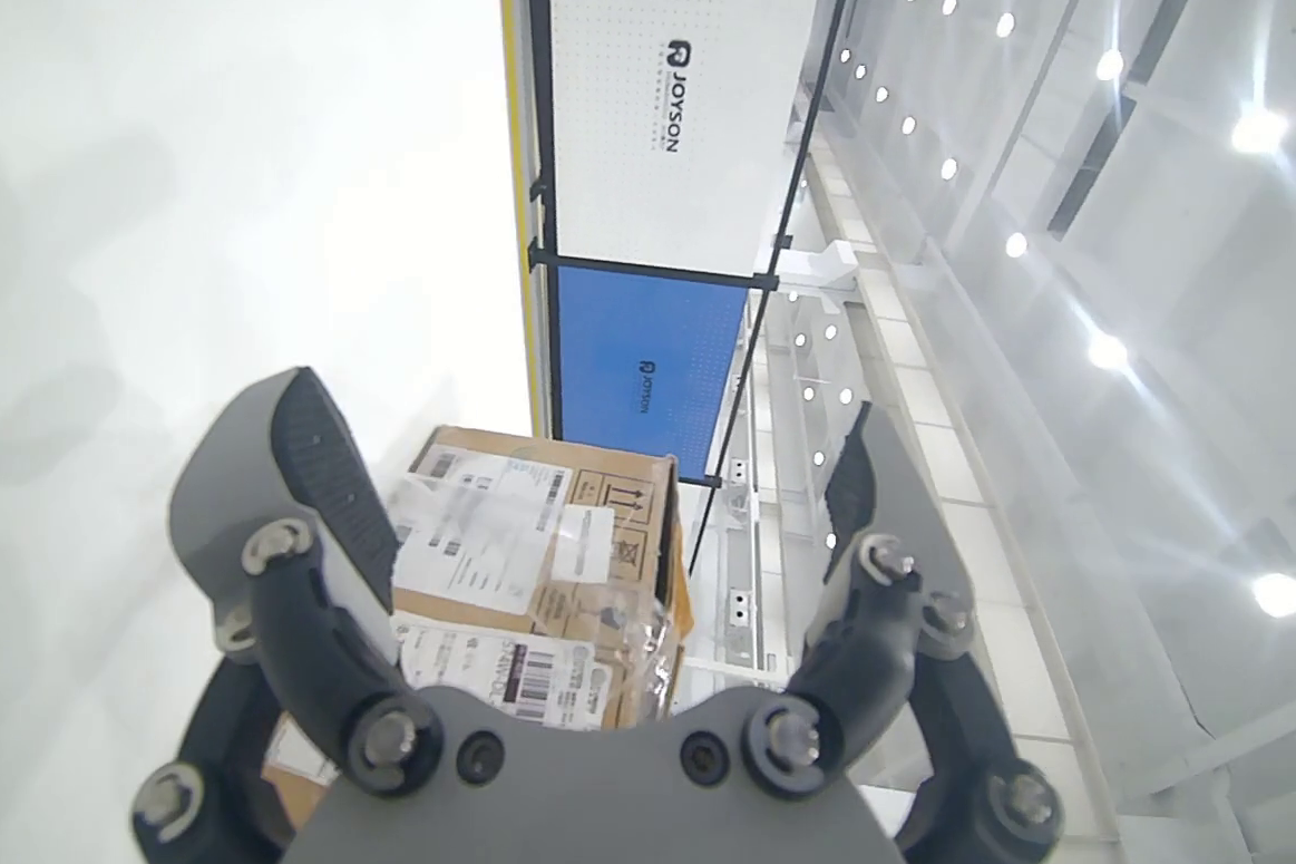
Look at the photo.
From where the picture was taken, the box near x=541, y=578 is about 11 in away.
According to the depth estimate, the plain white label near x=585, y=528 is 12 in from the camera.
